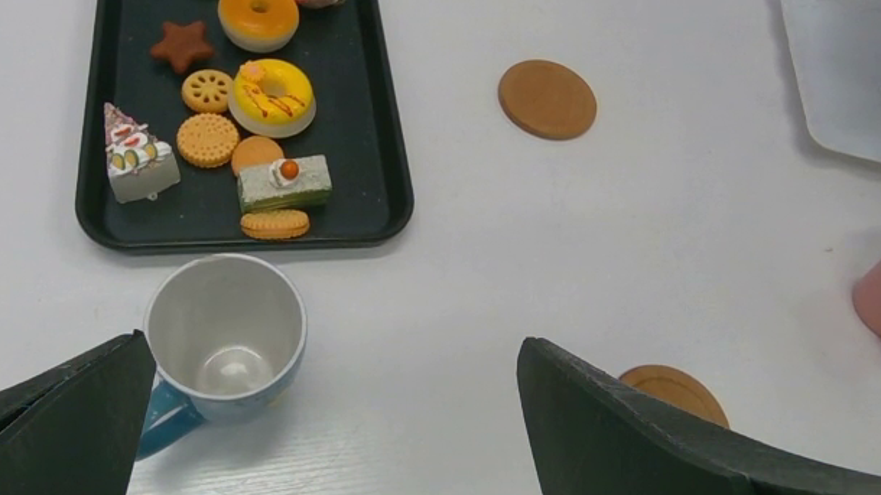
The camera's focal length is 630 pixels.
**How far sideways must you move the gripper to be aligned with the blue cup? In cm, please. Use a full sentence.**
The lateral shift required before the jaws line up with the blue cup is 7.3 cm left.

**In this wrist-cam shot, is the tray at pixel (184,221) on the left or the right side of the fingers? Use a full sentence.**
The lateral correction needed for the tray at pixel (184,221) is to the left.

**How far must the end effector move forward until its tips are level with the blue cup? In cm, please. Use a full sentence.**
In the gripper's forward direction, the gap from the tips to the blue cup measures 13.7 cm.

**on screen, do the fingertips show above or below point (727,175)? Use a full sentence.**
The fingertips appear below point (727,175) in the image.

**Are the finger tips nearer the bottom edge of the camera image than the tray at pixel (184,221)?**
Yes.

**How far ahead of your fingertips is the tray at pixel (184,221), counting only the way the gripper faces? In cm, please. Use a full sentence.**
Depth-wise, along the approach, the tray at pixel (184,221) lies in front of the fingers by 23.8 cm.

